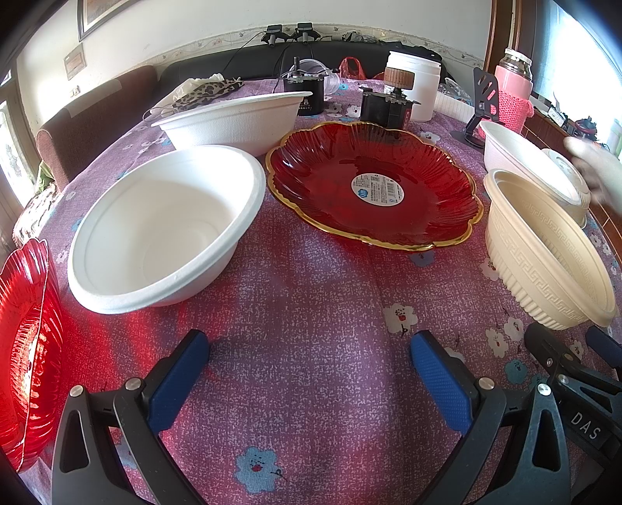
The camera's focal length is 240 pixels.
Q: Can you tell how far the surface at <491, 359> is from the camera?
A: Approx. 9.6 cm.
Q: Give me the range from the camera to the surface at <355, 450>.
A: Approx. 7.7 cm.
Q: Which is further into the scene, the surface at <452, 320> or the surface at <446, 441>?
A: The surface at <452, 320>.
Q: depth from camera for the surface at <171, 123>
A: Approx. 13.0 cm.
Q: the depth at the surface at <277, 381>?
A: Approx. 9.7 cm.
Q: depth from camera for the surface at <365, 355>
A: Approx. 10.4 cm.
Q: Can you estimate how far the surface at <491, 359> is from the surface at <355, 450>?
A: Approx. 8.8 cm.
